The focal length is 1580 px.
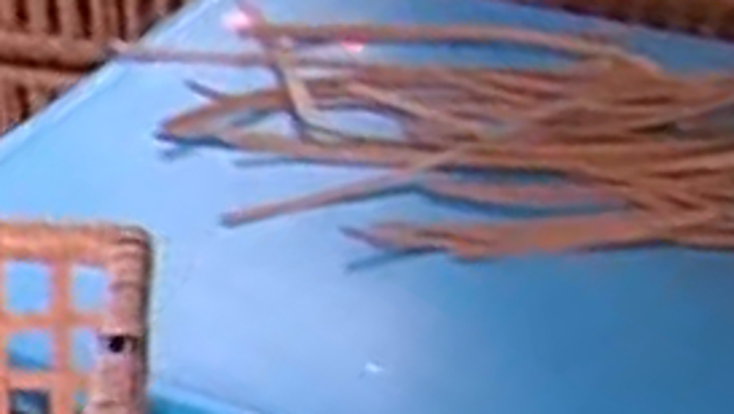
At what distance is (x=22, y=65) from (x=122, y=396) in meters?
1.102

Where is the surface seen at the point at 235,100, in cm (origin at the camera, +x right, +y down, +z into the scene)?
(-9.9, -8.0, 119.4)

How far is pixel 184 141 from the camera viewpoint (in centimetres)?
116.7

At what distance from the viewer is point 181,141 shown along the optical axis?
3.833 feet

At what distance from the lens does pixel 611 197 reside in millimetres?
1156

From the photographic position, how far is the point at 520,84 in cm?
120.1

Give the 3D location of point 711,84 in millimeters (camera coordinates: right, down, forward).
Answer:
(261, -92, 1222)

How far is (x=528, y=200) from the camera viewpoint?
1134 millimetres

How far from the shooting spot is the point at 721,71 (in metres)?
1.278

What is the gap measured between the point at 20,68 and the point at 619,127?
2.628 feet

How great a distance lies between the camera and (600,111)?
1.188 metres

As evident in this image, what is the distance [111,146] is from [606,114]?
0.368 metres

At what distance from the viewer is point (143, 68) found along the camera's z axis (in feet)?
4.143

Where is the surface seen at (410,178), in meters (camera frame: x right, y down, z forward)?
(0.030, -0.020, 1.121)

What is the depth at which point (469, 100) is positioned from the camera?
118.2cm
